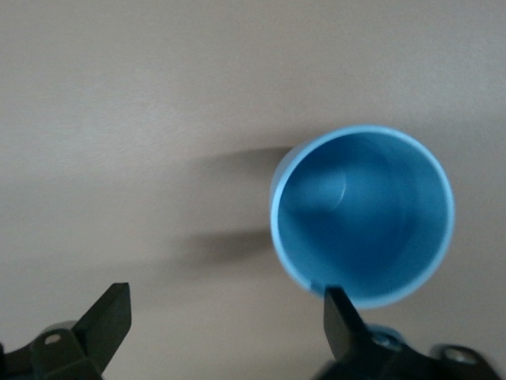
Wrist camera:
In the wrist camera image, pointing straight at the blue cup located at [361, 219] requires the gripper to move up.
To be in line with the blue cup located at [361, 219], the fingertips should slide 8.6 centimetres to the right.
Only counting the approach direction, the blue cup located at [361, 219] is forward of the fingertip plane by 5.7 centimetres.
